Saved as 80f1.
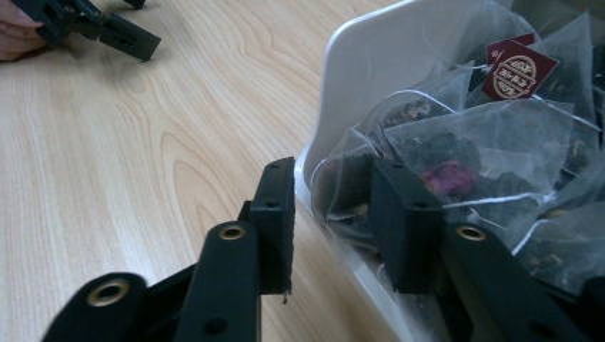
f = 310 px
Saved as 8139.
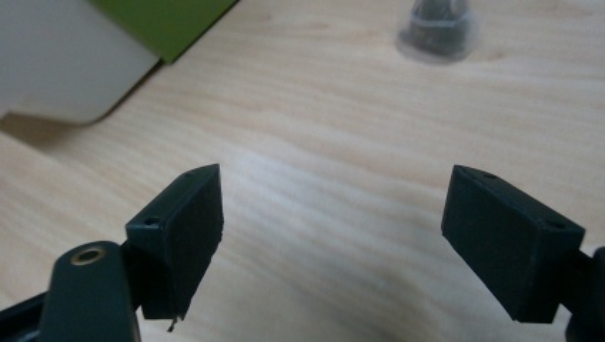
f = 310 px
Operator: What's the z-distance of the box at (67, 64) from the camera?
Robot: approx. 164 mm
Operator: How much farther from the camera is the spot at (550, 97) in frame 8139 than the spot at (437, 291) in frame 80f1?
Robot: 95 mm
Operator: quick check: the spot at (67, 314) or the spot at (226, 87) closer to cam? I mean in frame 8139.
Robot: the spot at (67, 314)
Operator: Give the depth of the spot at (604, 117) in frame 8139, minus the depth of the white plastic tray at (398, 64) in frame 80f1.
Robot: 32 mm
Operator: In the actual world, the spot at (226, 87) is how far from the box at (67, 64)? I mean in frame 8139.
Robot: approx. 84 mm
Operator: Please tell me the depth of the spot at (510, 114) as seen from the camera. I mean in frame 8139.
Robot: approx. 162 mm
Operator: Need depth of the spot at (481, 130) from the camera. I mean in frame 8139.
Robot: approx. 158 mm
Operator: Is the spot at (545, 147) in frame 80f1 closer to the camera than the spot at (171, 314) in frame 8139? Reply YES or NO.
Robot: NO
